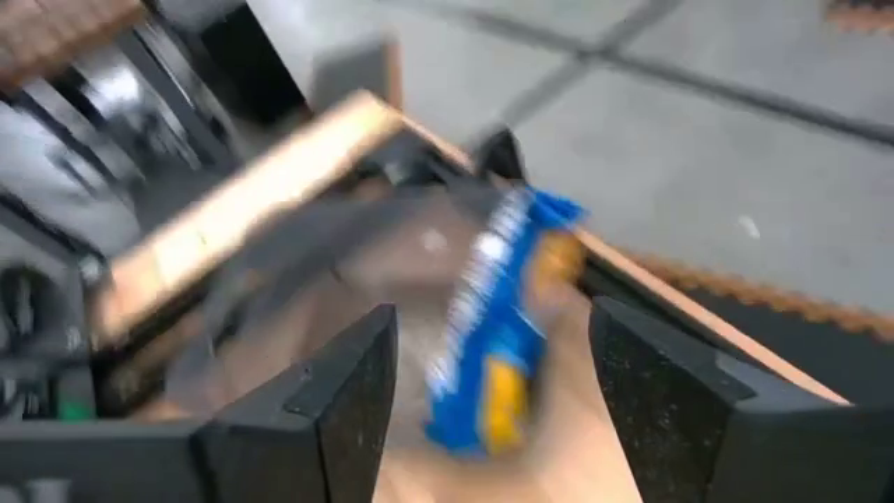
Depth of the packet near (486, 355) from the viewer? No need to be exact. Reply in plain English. Measured from the camera, the packet near (486, 355) is 6 in away.
